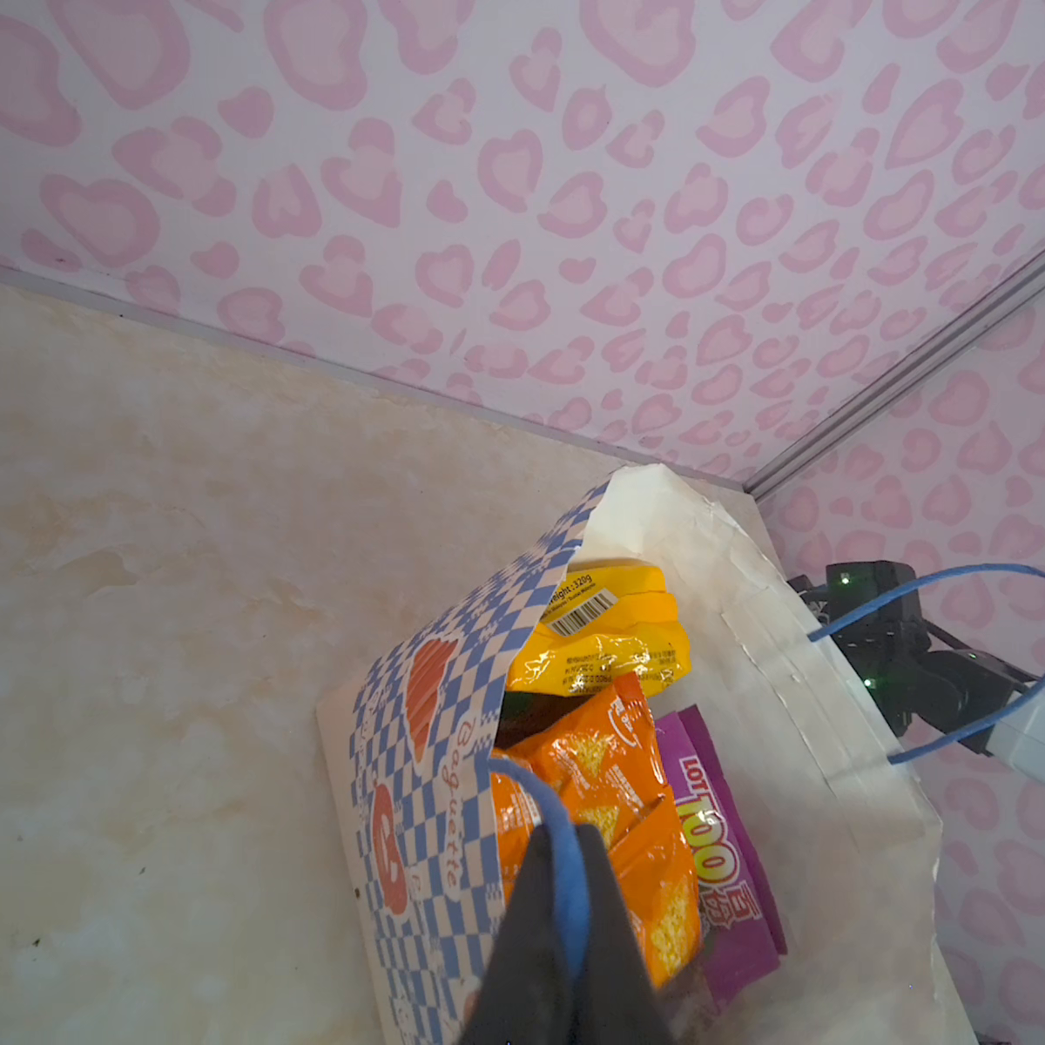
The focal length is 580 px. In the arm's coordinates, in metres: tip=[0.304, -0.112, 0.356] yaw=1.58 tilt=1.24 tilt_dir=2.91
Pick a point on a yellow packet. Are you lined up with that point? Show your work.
Yellow packet: at (608, 629)
Spot straight below the gripper: (188, 994)
Error right in the picture ≈ 0.131 m
Error up in the picture ≈ 0.150 m
Picture right, in the arm's axes = (cos(yaw), sin(yaw)) = (cos(1.58), sin(1.58)) = (-0.009, 1.000)
Picture up, in the arm's axes = (-sin(yaw), cos(yaw)) = (-1.000, -0.009)
Move = error right × picture right + error up × picture up = 0.131 × (-0.009, 1.000) + 0.150 × (-1.000, -0.009) = (-0.151, 0.130) m
Goal = tip + move = (0.304, -0.112) + (-0.151, 0.130) = (0.153, 0.018) m
Distance to move = √((-0.151)² + 0.130²) = 0.199 m
Lined up (within 0.02 m)? 0.199 ≥ 0.02, so no
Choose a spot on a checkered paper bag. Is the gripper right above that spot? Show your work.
Checkered paper bag: at (846, 829)
Spot straight below the gripper: (188, 994)
Error right in the picture ≈ 0.251 m
Error up in the picture ≈ 0.058 m
Picture right, in the arm's axes = (cos(yaw), sin(yaw)) = (cos(1.58), sin(1.58)) = (-0.009, 1.000)
Picture up, in the arm's axes = (-sin(yaw), cos(yaw)) = (-1.000, -0.009)
Move = error right × picture right + error up × picture up = 0.251 × (-0.009, 1.000) + 0.058 × (-1.000, -0.009) = (-0.060, 0.250) m
Goal = tip + move = (0.304, -0.112) + (-0.060, 0.250) = (0.244, 0.138) m
Distance to move = √((-0.060)² + 0.250²) = 0.257 m
Lined up (within 0.02 m)? 0.257 ≥ 0.02, so no
